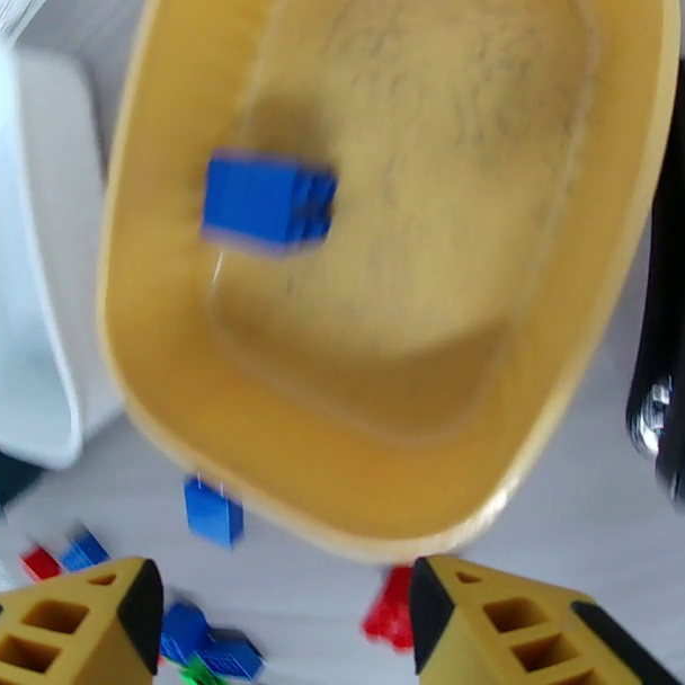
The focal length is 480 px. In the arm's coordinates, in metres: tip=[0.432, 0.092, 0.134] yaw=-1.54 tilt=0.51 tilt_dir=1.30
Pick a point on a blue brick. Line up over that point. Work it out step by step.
Blue brick: pixel (268, 201)
Spot straight below the gripper: (435, 385)
Gap right in the image ≈ -0.057 m
Gap up in the image ≈ 0.071 m
Image right, in the arm's axes = (cos(yaw), sin(yaw)) = (cos(-1.54), sin(-1.54)) = (0.031, -1.000)
Image up, in the arm's axes = (-sin(yaw), cos(yaw)) = (1.000, 0.031)
Move = gap right × image right + gap up × image up = -0.057 × (0.031, -1.000) + 0.071 × (1.000, 0.031) = (0.069, 0.059) m
Target = tip + move = (0.432, 0.092) + (0.069, 0.059) = (0.501, 0.151) m
Length of the move = √(0.069² + 0.059²) = 0.091 m
Lined up before the move (within 0.02 m)? 0.091 ≥ 0.02, so no
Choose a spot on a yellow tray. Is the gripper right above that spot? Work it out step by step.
Yellow tray: pixel (184, 441)
Spot straight below the gripper: (435, 385)
Gap right in the image ≈ -0.080 m
Gap up in the image ≈ -0.016 m
Image right, in the arm's axes = (cos(yaw), sin(yaw)) = (cos(-1.54), sin(-1.54)) = (0.031, -1.000)
Image up, in the arm's axes = (-sin(yaw), cos(yaw)) = (1.000, 0.031)
Move = gap right × image right + gap up × image up = -0.080 × (0.031, -1.000) + (-0.016) × (1.000, 0.031) = (-0.018, 0.080) m
Target = tip + move = (0.432, 0.092) + (-0.018, 0.080) = (0.414, 0.172) m
Length of the move = √((-0.018)² + 0.080²) = 0.082 m
Lined up (within 0.02 m)? 0.082 ≥ 0.02, so no
